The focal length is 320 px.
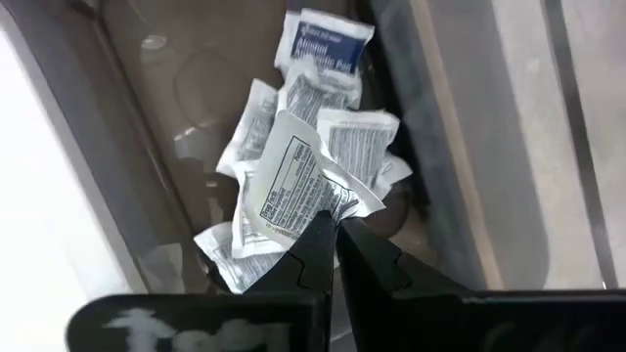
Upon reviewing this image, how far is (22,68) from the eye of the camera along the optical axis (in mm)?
91

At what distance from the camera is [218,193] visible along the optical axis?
167mm

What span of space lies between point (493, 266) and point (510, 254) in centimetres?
1.4

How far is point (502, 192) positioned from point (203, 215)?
0.475ft

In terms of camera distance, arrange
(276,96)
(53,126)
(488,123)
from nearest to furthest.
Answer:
(53,126) → (488,123) → (276,96)

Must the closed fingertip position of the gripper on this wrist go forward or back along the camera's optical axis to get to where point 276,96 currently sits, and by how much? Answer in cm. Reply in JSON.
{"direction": "forward", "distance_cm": 4.8}

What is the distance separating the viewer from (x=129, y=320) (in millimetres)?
33

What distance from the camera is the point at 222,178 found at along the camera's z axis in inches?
6.57

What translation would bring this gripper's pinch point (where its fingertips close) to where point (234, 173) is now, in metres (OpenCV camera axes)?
(-0.048, -0.020, 0.050)

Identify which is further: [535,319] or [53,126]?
[53,126]

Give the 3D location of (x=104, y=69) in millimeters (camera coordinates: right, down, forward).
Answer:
(-95, -49, 146)

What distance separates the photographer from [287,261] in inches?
2.76

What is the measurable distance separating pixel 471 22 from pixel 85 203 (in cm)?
15.5

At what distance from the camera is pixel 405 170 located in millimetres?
180

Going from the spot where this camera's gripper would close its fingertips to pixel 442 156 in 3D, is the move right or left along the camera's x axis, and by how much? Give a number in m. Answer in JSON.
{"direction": "right", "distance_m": 0.059}

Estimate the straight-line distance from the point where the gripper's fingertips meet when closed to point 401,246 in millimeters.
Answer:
101

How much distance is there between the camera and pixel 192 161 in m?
0.162

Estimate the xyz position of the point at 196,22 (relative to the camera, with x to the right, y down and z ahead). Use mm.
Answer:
(-55, -76, 155)

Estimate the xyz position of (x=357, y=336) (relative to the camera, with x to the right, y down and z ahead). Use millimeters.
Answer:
(13, 43, 84)

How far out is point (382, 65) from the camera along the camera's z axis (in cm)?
16.7

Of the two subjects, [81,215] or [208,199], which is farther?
[208,199]

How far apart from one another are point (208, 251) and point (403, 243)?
4.50 inches

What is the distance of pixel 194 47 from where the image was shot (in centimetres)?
15.6

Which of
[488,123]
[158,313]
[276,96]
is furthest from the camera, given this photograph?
[276,96]

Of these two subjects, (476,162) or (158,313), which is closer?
(158,313)

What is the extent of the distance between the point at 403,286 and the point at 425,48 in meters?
0.128

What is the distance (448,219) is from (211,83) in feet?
0.483
